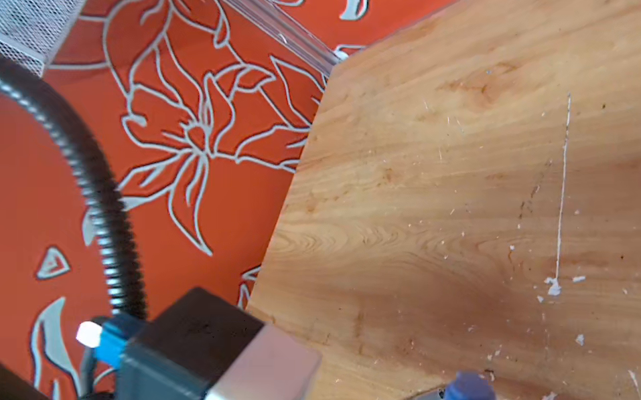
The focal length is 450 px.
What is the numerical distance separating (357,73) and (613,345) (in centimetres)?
62.1

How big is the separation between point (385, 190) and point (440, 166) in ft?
0.313

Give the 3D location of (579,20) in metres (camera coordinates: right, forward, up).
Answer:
(0.251, 0.403, 0.165)

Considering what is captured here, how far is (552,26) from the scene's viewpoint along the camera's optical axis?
432 millimetres

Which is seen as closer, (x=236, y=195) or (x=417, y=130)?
(x=417, y=130)

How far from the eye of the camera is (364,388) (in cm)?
45.6

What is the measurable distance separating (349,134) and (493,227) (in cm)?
37.0

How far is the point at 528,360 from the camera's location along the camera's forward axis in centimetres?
30.9

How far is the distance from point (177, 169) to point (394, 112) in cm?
37.3

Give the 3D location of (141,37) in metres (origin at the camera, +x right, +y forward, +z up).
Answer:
(-0.258, 0.800, 0.231)

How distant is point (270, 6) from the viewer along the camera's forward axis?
0.869 meters

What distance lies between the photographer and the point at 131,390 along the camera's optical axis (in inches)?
5.19

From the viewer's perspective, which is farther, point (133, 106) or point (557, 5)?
point (133, 106)

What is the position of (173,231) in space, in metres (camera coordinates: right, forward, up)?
(-0.220, 0.796, -0.051)

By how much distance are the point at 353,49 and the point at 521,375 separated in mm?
696

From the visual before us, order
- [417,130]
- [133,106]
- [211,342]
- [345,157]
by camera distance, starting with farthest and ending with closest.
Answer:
1. [133,106]
2. [345,157]
3. [417,130]
4. [211,342]

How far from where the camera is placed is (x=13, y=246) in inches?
27.79

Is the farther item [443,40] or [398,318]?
[443,40]

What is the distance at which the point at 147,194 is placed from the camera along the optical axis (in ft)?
2.571

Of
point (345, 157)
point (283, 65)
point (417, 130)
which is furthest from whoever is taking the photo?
point (283, 65)

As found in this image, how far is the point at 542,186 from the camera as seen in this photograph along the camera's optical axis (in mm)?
361

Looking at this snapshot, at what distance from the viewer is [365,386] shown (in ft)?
1.498

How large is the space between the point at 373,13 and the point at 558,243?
0.551 metres
